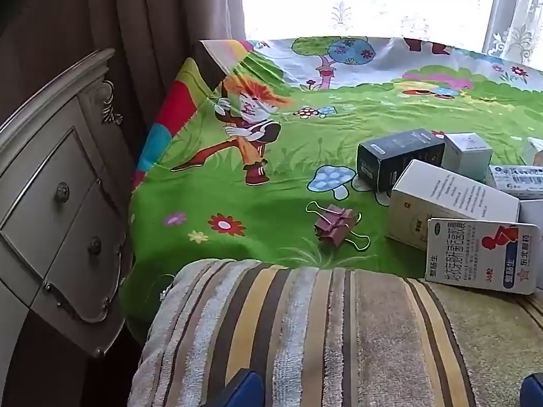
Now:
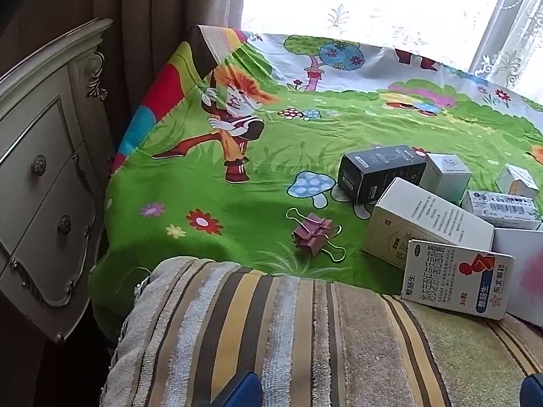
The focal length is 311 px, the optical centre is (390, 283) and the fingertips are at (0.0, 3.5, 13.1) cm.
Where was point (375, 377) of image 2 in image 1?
[390, 362]
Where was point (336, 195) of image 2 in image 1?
[356, 185]
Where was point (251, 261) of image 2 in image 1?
[275, 257]
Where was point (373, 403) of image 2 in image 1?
[386, 390]
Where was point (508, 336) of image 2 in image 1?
[539, 312]
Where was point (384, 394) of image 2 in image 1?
[399, 380]
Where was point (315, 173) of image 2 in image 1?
[335, 166]
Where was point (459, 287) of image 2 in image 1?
[483, 263]
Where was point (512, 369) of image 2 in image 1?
out of view
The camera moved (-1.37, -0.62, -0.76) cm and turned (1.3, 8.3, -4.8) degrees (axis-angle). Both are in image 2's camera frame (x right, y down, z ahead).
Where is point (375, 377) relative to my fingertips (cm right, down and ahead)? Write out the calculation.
Same point in image 1: (390, 362)
Lens distortion: small
Corrected for the turn = (390, 362) rotated by (-1.3, -8.3, 4.8) degrees = (337, 368)
Parallax in x = 337 − 375 = -38 px
Pixels from centre = 337 − 390 = -53 px
Depth = (focal length × move right − pixels from centre × move ahead) ÷ parallax = (311 × (-1.37) − (-53) × (-0.76)) ÷ (-38) = (-426.07 − 40.28) ÷ (-38) = -466.35 ÷ (-38) = 12.3 cm
Right of the camera ≈ -0.6 cm
Down from the camera ≈ 3.9 cm
From the fingertips = (right, down, depth) − fingertips = (-0.6, 3.9, 12.3) − (0.0, 3.5, 13.1) = (-0.6, 0.4, -0.8) cm
Between the fingers? yes
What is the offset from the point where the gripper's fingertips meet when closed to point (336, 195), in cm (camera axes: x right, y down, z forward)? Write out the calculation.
Same point in image 1: (356, 185)
Lens distortion: too large to triangulate
Depth ≈ 30.1 cm
Right of the camera ≈ -5.5 cm
Down from the camera ≈ -8.9 cm
From the fingertips = (right, down, depth) − fingertips = (-5.5, -8.9, 30.1) − (0.0, 3.5, 13.1) = (-5.5, -12.4, 17.0) cm
Between the fingers? no
